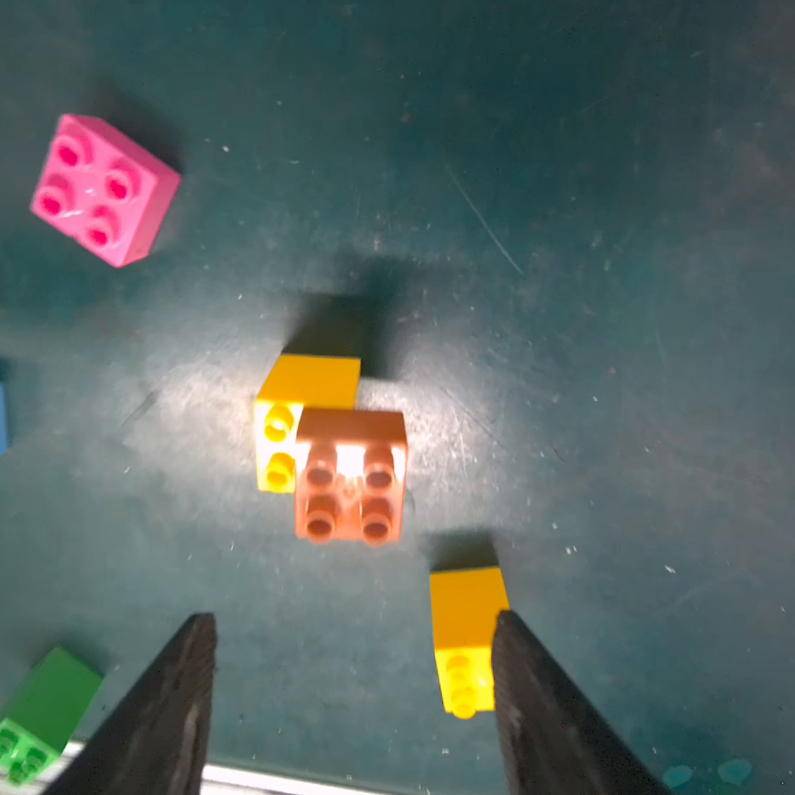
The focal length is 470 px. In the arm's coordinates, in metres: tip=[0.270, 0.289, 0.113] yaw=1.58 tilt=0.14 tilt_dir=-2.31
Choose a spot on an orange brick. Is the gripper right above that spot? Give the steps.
Orange brick: at (350, 444)
Where the gripper would land: (357, 502)
Offset right in the picture ≈ -0.003 m
Offset up in the picture ≈ 0.017 m
Picture right, in the arm's axes = (cos(yaw), sin(yaw)) = (cos(1.58), sin(1.58)) = (-0.009, 1.000)
Picture up, in the arm's axes = (-sin(yaw), cos(yaw)) = (-1.000, -0.009)
Move = offset right * picture right + offset up * picture up = -0.003 * (-0.009, 1.000) + 0.017 * (-1.000, -0.009) = (-0.017, -0.003) m
Goal = tip + move = (0.270, 0.289) + (-0.017, -0.003) = (0.253, 0.286) m
Distance to move = sqrt((-0.017)^2 + (-0.003)^2) = 0.017 m
Lined up (within 0.02 m)? 0.017 < 0.02, so yes
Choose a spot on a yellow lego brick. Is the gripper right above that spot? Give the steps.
Yellow lego brick: at (467, 594)
Where the gripper would land: (357, 502)
Offset right in the picture ≈ 0.045 m
Offset up in the picture ≈ -0.074 m
Picture right, in the arm's axes = (cos(yaw), sin(yaw)) = (cos(1.58), sin(1.58)) = (-0.009, 1.000)
Picture up, in the arm's axes = (-sin(yaw), cos(yaw)) = (-1.000, -0.009)
Move = offset right * picture right + offset up * picture up = 0.045 * (-0.009, 1.000) + (-0.074) * (-1.000, -0.009) = (0.074, 0.046) m
Goal = tip + move = (0.270, 0.289) + (0.074, 0.046) = (0.344, 0.335) m
Distance to move = sqrt(0.074^2 + 0.046^2) = 0.087 m
Lined up (within 0.02 m)? 0.087 >= 0.02, so no
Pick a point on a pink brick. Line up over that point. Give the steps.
Pink brick: at (105, 186)
Where the gripper would land: (357, 502)
Offset right in the picture ≈ -0.082 m
Offset up in the picture ≈ 0.080 m
Picture right, in the arm's axes = (cos(yaw), sin(yaw)) = (cos(1.58), sin(1.58)) = (-0.009, 1.000)
Picture up, in the arm's axes = (-sin(yaw), cos(yaw)) = (-1.000, -0.009)
Move = offset right * picture right + offset up * picture up = -0.082 * (-0.009, 1.000) + 0.080 * (-1.000, -0.009) = (-0.079, -0.083) m
Goal = tip + move = (0.270, 0.289) + (-0.079, -0.083) = (0.191, 0.206) m
Distance to move = sqrt((-0.079)^2 + (-0.083)^2) = 0.115 m
Lined up already (within 0.02 m)? 0.115 >= 0.02, so no
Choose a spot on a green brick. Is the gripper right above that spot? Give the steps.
Green brick: at (21, 746)
Where the gripper would land: (357, 502)
Offset right in the picture ≈ -0.162 m
Offset up in the picture ≈ -0.160 m
Picture right, in the arm's axes = (cos(yaw), sin(yaw)) = (cos(1.58), sin(1.58)) = (-0.009, 1.000)
Picture up, in the arm's axes = (-sin(yaw), cos(yaw)) = (-1.000, -0.009)
Move = offset right * picture right + offset up * picture up = -0.162 * (-0.009, 1.000) + (-0.160) * (-1.000, -0.009) = (0.161, -0.161) m
Goal = tip + move = (0.270, 0.289) + (0.161, -0.161) = (0.431, 0.128) m
Distance to move = sqrt(0.161^2 + (-0.161)^2) = 0.228 m
Lined up (within 0.02 m)? 0.228 >= 0.02, so no
